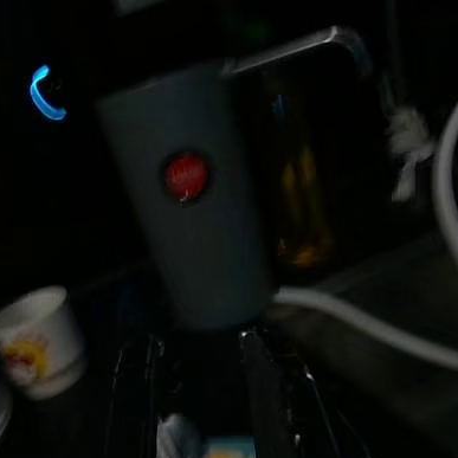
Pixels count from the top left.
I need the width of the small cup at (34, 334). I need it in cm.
Approx. 7.8 cm
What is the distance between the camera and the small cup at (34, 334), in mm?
Approx. 445 mm
